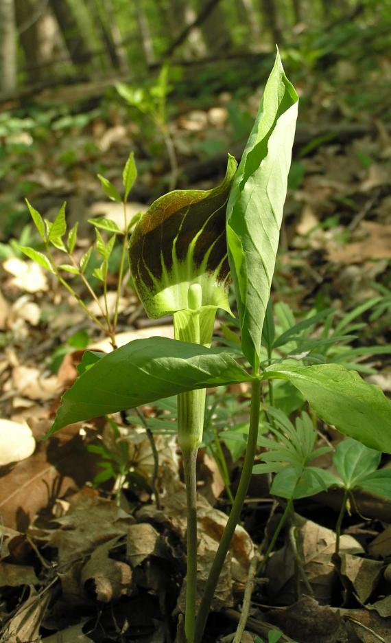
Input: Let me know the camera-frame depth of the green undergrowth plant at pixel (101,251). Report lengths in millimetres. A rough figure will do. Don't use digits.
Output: four hundred seventy-one millimetres
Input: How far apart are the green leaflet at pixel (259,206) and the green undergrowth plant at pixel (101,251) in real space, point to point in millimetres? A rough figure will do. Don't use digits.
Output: one hundred forty-eight millimetres
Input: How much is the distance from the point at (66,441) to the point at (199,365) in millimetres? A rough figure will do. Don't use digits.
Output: two hundred sixty-seven millimetres
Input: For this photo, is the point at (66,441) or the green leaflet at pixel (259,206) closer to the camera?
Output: the green leaflet at pixel (259,206)
